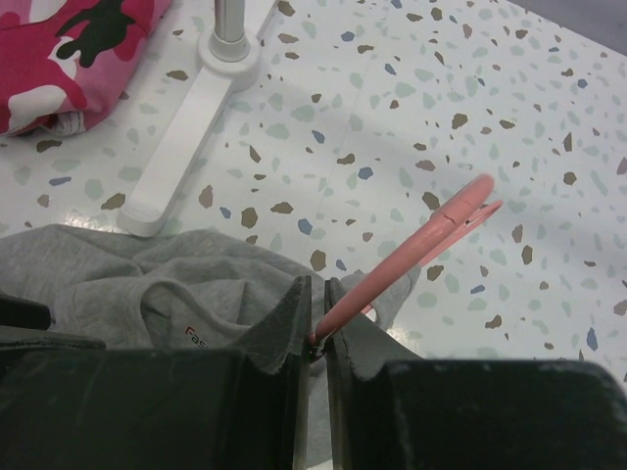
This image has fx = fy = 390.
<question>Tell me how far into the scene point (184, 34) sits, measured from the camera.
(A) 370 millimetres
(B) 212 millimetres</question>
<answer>(A)</answer>
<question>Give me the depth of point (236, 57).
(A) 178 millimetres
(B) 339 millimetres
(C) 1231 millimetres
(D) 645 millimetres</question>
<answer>(B)</answer>
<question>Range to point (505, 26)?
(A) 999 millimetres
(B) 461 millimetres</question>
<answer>(B)</answer>
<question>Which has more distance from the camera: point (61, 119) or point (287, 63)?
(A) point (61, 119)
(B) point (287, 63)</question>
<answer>(B)</answer>
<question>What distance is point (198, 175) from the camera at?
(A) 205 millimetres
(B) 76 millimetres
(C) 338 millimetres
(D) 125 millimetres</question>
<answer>(C)</answer>
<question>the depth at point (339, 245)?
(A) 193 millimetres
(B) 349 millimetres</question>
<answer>(B)</answer>
